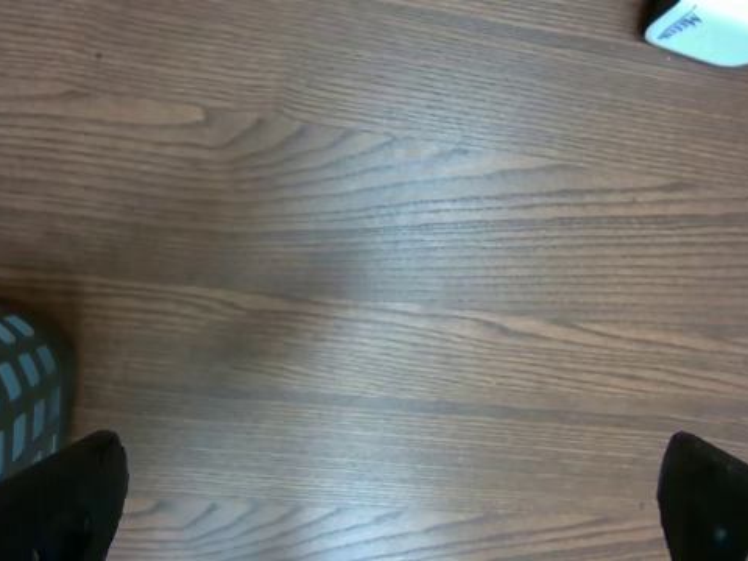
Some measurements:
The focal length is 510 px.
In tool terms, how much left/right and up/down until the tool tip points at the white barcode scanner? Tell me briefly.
It needs 9.0 inches to the right and 3.0 inches up.
